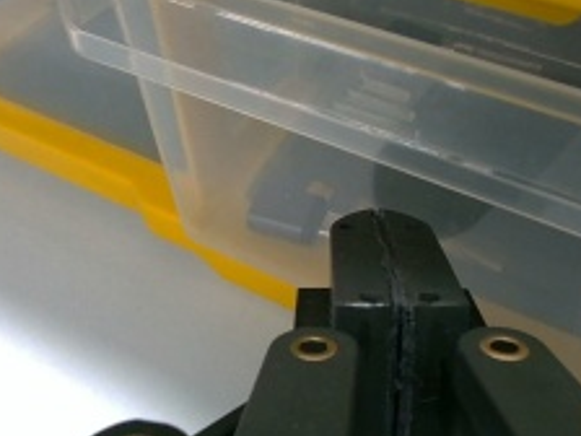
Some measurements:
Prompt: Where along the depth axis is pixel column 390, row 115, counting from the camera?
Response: 7.6 cm

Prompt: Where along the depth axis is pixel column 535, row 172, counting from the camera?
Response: 7.0 cm

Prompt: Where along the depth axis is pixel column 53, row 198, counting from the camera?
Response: 20.3 cm

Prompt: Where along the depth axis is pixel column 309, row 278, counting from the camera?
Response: 14.8 cm

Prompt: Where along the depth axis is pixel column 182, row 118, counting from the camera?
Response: 12.9 cm

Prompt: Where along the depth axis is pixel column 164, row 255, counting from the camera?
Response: 18.4 cm

